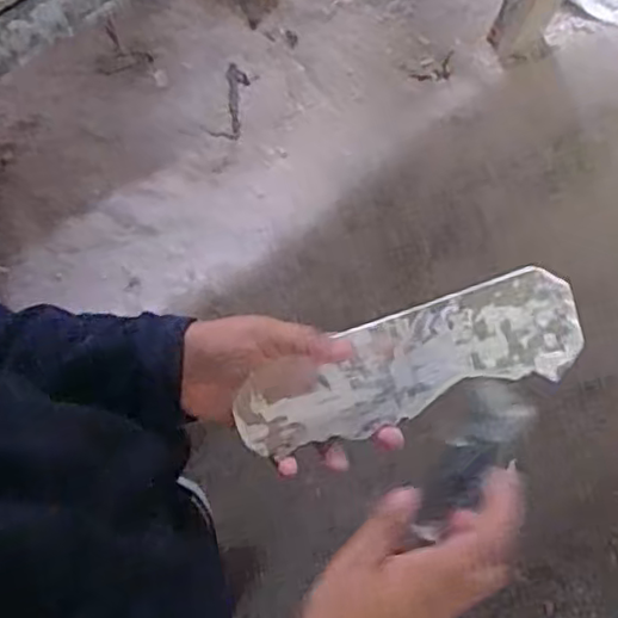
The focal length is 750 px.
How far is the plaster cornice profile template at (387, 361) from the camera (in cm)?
45.4
